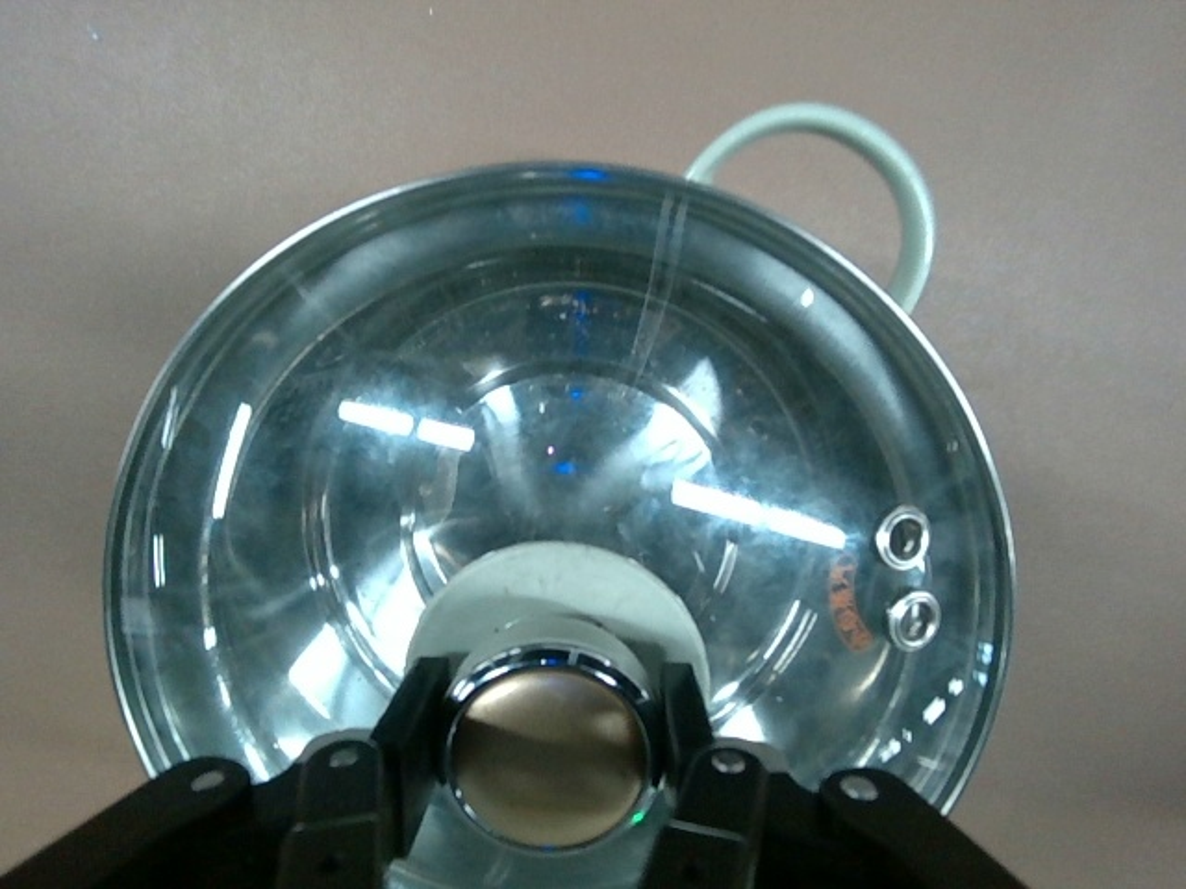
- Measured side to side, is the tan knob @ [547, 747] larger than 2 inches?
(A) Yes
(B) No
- (B)
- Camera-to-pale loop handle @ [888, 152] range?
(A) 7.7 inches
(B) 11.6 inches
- (B)
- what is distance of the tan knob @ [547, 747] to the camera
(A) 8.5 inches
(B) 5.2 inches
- (B)
